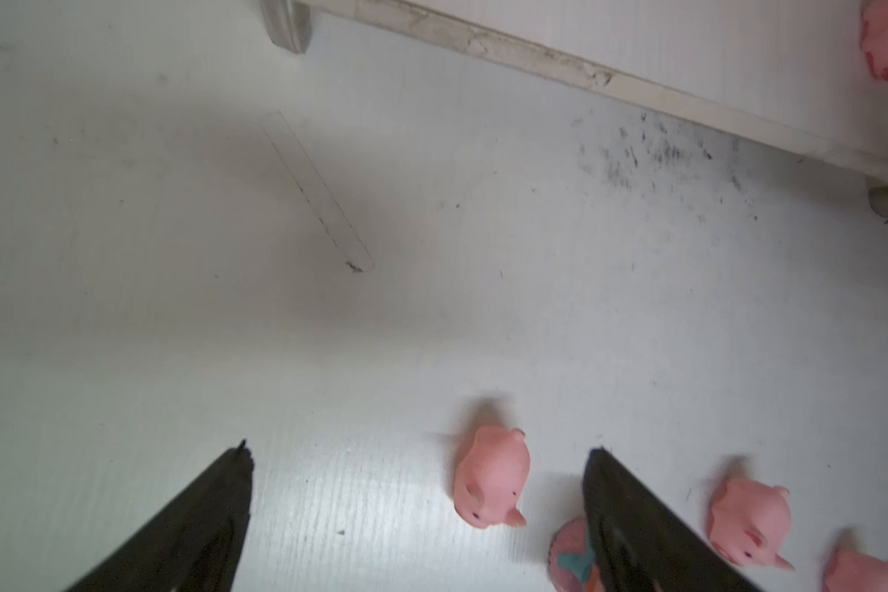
Q: sideways move needed to align with the peach-pink toy seen at (x=494, y=464)?
A: right 36 millimeters
Q: How far does the peach-pink toy seen at (x=494, y=464) lie from the point of view of this shot?
A: roughly 175 millimeters
Q: State the distance between the gripper fingertips and the piglet seen at (x=748, y=526).
A: roughly 235 millimeters
